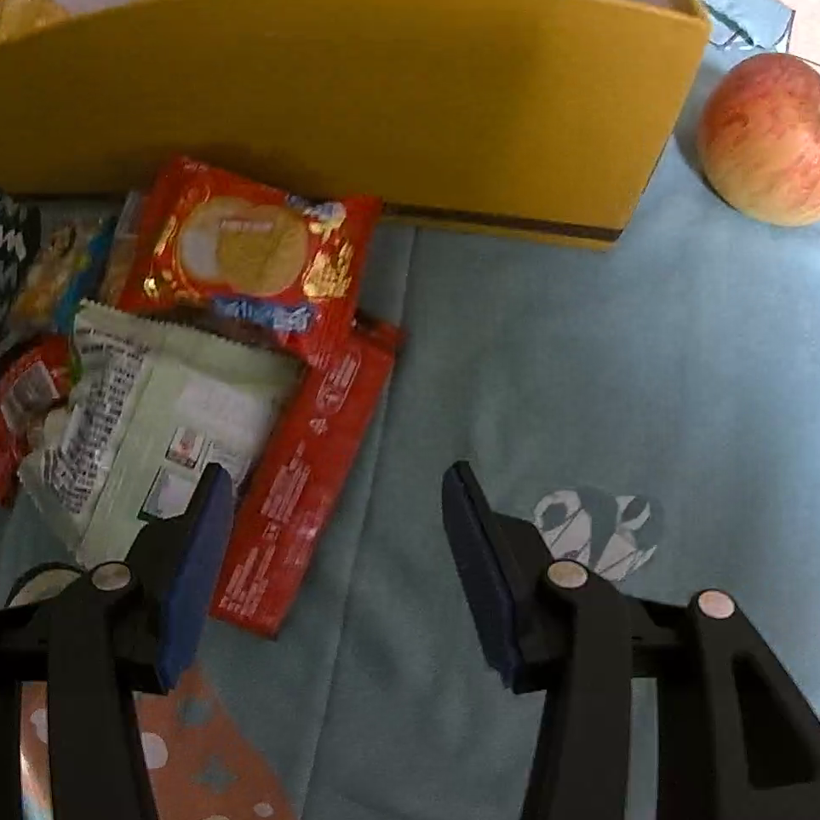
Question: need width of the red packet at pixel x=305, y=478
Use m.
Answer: That'd be about 0.029 meters.

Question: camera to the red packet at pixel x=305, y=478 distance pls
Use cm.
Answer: That's 17.0 centimeters.

